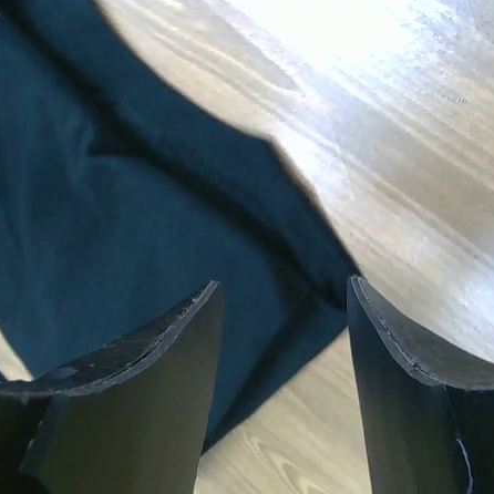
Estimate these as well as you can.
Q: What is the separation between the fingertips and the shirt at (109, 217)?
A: 152 millimeters
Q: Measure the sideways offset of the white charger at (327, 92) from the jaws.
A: The camera can't see the white charger from here.
